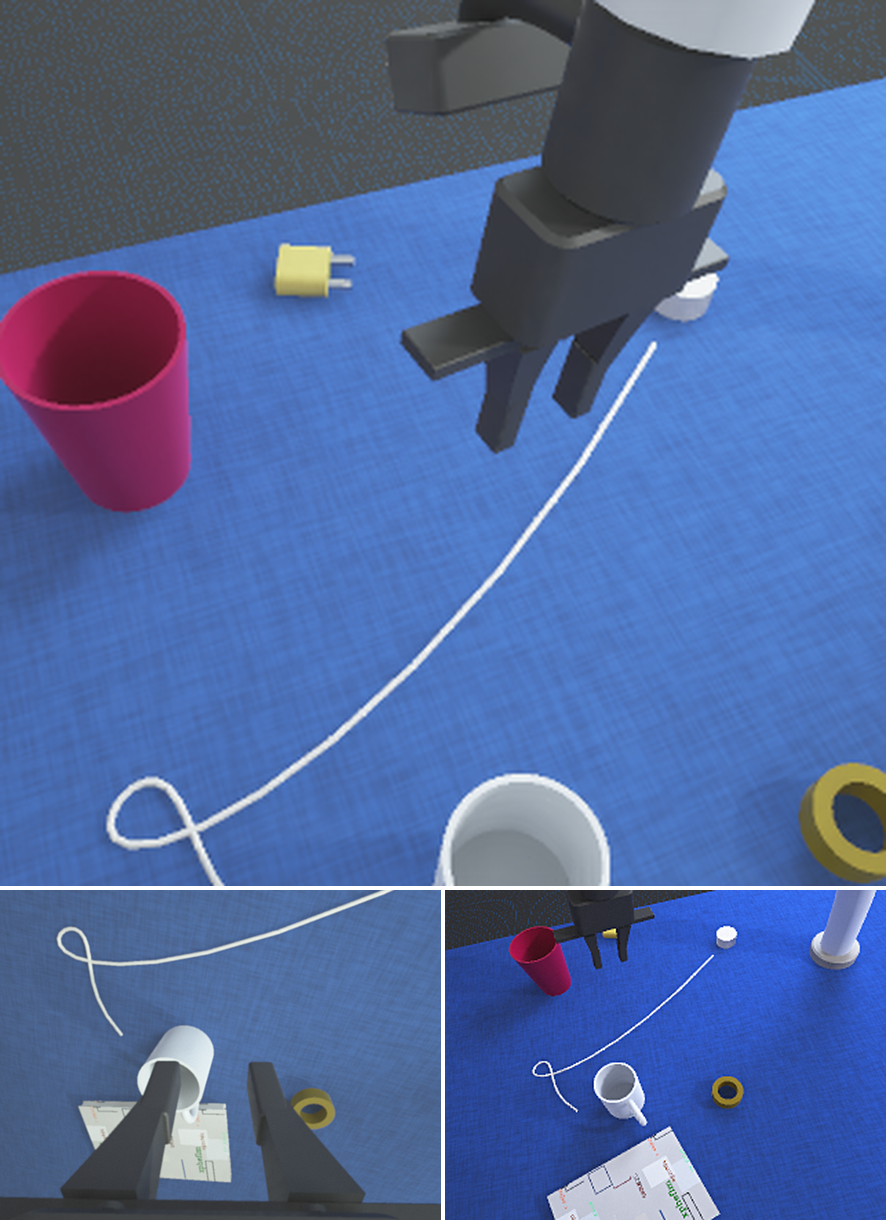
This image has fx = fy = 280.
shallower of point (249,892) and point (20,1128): point (249,892)
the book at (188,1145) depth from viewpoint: 402 millimeters
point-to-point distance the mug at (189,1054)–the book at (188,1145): 185 millimeters
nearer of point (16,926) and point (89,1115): point (16,926)
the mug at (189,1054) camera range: 272 millimeters
